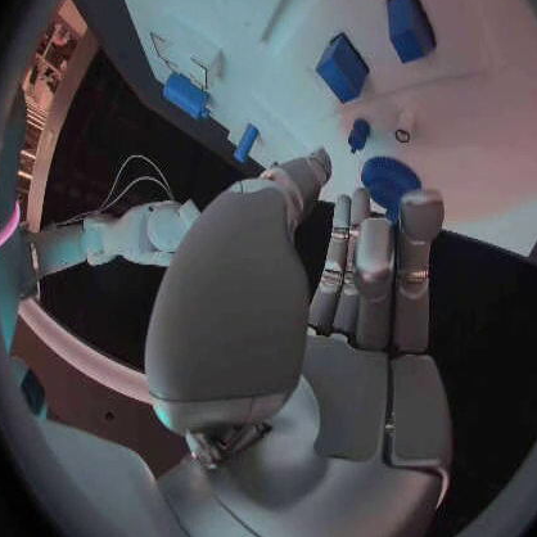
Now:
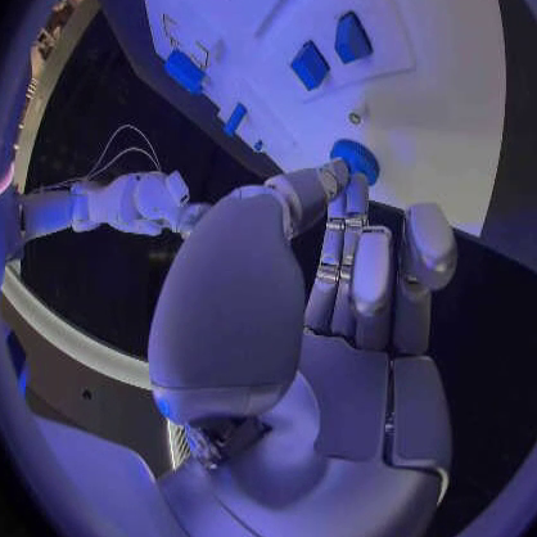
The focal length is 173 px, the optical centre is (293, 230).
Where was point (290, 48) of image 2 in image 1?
[313, 48]
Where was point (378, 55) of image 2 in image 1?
[443, 50]
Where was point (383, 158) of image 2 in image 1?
[429, 179]
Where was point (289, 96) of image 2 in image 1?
[311, 112]
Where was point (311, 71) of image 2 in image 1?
[347, 75]
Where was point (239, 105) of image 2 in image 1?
[250, 127]
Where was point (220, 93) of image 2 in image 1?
[227, 114]
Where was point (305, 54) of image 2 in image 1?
[336, 53]
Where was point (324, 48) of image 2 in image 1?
[363, 41]
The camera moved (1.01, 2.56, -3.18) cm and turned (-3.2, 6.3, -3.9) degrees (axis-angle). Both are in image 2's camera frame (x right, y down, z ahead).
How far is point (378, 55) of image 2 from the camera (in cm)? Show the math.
Match in image 1: (443, 50)
Lens distortion: too large to triangulate
Estimated depth ≈ 7.3 cm
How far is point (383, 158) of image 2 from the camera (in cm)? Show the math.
Match in image 1: (429, 179)
Lens distortion: too large to triangulate
Estimated depth ≈ 15.6 cm
